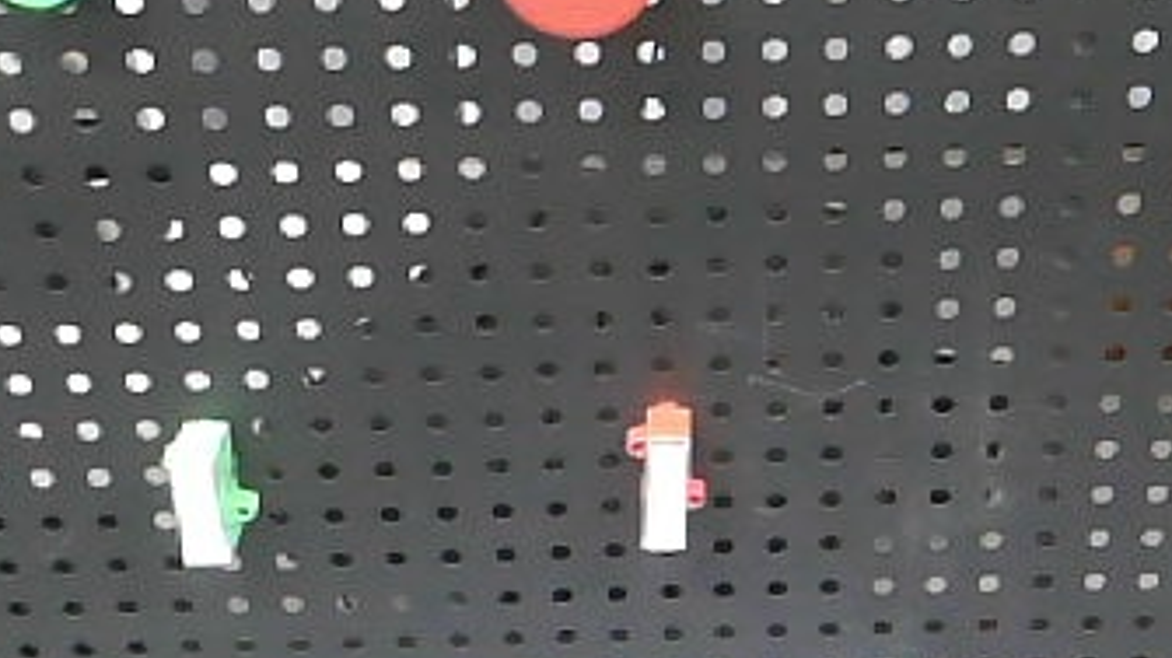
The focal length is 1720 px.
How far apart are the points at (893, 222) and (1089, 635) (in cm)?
15.5
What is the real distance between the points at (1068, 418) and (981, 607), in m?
0.07
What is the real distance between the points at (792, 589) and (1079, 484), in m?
0.09
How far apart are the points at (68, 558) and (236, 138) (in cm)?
15.3
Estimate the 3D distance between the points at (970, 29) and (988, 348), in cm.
9.6
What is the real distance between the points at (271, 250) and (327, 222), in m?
0.02
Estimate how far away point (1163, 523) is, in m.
0.51
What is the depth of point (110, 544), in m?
0.50
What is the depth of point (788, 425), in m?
0.49
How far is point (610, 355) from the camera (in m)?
0.47
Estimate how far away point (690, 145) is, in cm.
44.8
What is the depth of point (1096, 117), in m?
0.45
